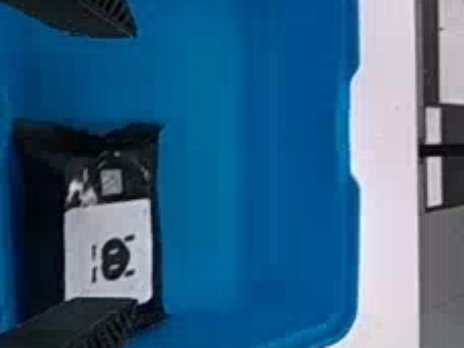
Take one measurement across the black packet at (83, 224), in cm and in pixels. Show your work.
Actual size ≈ 8.0 cm
Edge pixels: (19, 224), (159, 224)
Apparent size = 159 - 19 = 140 px
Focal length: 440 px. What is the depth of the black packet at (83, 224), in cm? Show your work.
Distance from the camera = focal length × actual size / apparent size = 440 × 8.0 / 140 = 25.1 cm
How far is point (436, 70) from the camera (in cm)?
182.3
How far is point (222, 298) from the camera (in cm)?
34.1
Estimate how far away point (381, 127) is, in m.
0.463
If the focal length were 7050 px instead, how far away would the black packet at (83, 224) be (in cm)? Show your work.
Distance from the camera = focal length × actual size / apparent size = 7050 × 8.0 / 140 = 402.9 cm
